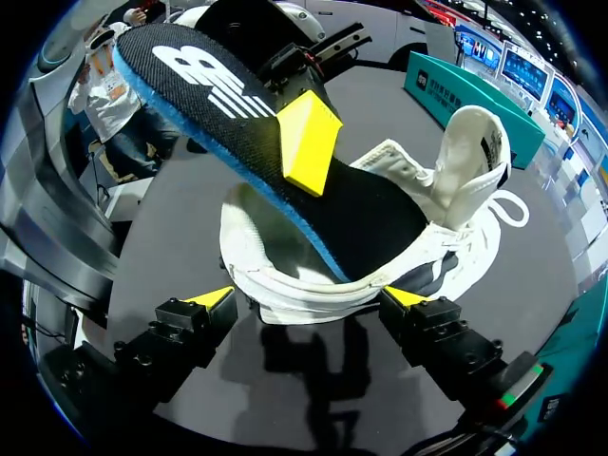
Relative to the camera, the spot at (276, 180) sits at a depth of 6.9 centimeters.
distance from the spot at (276, 180) to the spot at (285, 150) is roughly 1.3 centimeters
The spot at (379, 334) and the spot at (217, 185) differ in depth, and the closer of them is the spot at (379, 334).
From the lens, the spot at (287, 188) is about 7.2 centimeters away.
Measured from the camera, the spot at (285, 150) is 7.3 centimeters away.
Depth comparison of the spot at (193, 213) and the spot at (161, 293): the farther is the spot at (193, 213).
The spot at (379, 334) and the spot at (287, 188) sit about 16.5 centimeters from each other.
